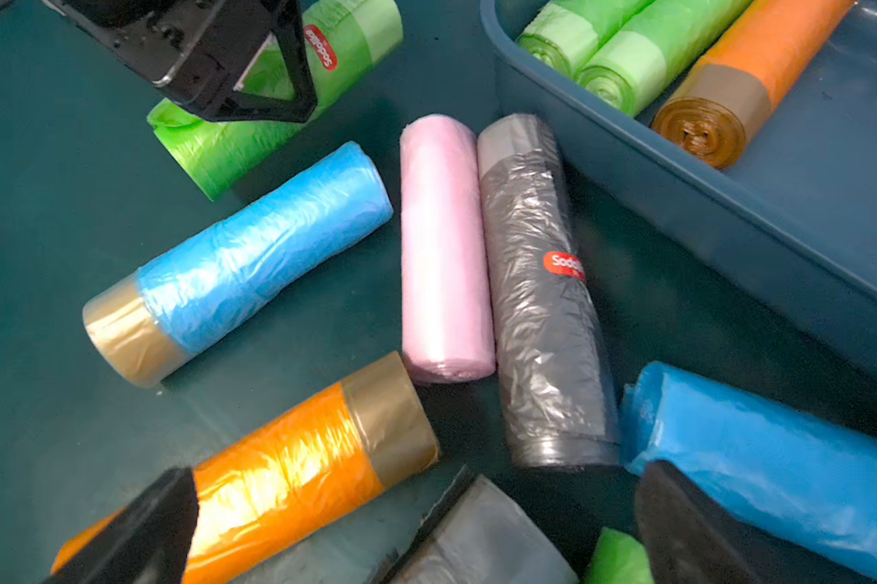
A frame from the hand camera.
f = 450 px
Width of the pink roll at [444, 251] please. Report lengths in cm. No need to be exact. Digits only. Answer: 4
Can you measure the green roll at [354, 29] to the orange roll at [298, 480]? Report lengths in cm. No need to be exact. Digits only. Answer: 21
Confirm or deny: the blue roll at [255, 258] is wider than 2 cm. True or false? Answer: True.
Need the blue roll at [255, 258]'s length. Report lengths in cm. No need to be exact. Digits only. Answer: 15
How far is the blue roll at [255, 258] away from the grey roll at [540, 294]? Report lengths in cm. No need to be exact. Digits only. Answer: 14
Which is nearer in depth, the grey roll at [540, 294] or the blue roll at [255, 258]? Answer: grey roll
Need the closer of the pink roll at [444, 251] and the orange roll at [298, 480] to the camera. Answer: orange roll
